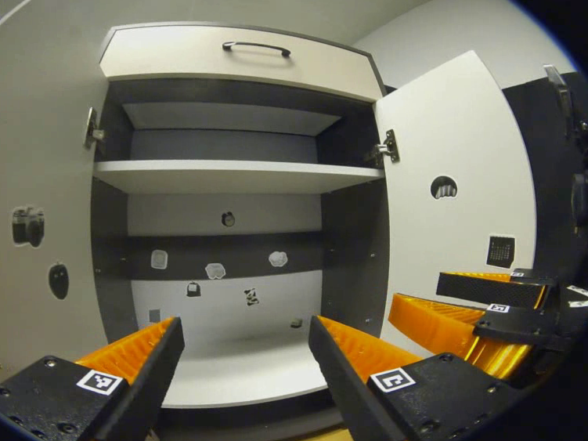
What distance is the spot at 312,62 from the camera at? In cm, please.
Answer:
approximately 36.3 cm
What distance is the spot at 111,164 from the camera at? In cm, please.
Answer:
approximately 25.5 cm
What distance is the spot at 453,144 from the camera at? In cm, please.
Answer:
approximately 27.3 cm
